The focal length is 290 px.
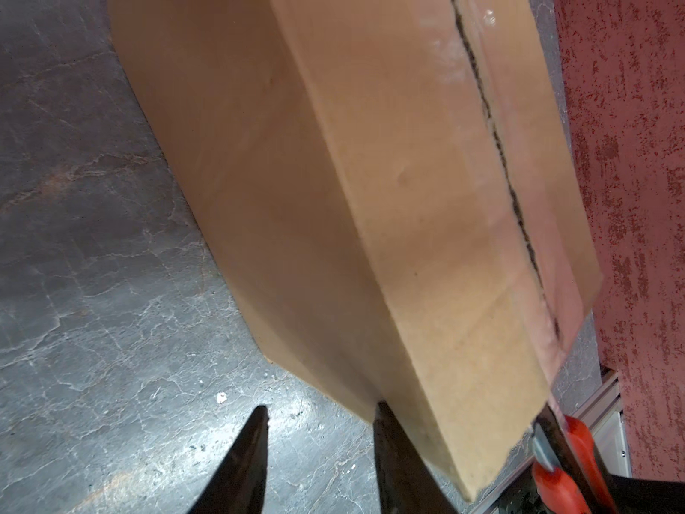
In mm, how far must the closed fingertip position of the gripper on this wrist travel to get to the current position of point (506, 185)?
98

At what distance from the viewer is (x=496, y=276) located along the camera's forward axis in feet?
0.315

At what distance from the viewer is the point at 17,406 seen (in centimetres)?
14.3

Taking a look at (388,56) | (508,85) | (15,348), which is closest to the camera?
(388,56)

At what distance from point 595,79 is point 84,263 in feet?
2.609

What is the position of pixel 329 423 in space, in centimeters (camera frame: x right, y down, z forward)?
(-1.2, 13.3, 24.7)

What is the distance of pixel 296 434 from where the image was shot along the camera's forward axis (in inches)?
9.06

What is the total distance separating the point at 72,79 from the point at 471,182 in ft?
0.753

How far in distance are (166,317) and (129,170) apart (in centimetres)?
9.2

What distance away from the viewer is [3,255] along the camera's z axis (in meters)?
0.142

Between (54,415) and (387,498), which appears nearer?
(387,498)

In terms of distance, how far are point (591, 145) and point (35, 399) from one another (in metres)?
0.814

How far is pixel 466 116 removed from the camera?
0.302 ft

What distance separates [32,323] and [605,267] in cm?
80.4

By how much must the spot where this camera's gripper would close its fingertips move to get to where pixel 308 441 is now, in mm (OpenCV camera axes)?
(-20, 91, 142)

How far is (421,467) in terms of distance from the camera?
6.9 cm

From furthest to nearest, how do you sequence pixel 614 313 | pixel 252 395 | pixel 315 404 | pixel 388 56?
pixel 614 313, pixel 315 404, pixel 252 395, pixel 388 56

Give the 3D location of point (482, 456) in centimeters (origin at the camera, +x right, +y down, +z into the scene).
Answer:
(4.0, 5.4, 8.7)

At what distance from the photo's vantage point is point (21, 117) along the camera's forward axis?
0.149m

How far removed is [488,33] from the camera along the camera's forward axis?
0.104 m

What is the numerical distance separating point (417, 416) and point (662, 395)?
2.437 feet

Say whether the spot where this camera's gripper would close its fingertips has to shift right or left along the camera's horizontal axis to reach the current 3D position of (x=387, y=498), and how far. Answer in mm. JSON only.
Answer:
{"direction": "right", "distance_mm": 20}

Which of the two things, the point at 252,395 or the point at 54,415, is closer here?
the point at 54,415

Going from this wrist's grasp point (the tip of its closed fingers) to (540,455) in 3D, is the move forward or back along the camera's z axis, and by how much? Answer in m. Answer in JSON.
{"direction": "forward", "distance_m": 0.021}

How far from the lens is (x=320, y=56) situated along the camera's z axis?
0.060m

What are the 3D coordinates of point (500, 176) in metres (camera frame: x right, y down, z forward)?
(0.053, -0.025, 0.102)
